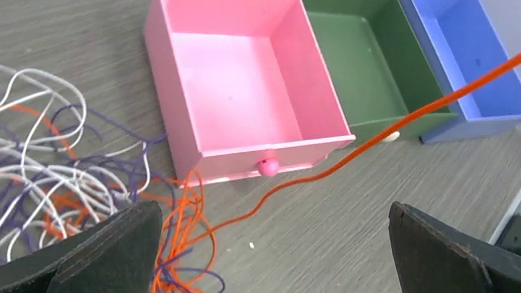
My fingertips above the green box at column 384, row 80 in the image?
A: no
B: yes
A
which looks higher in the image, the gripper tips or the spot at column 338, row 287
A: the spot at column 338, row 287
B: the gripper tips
B
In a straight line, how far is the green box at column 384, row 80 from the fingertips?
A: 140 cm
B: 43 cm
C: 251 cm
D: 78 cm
B
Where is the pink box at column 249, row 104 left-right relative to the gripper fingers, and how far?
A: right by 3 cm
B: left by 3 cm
B
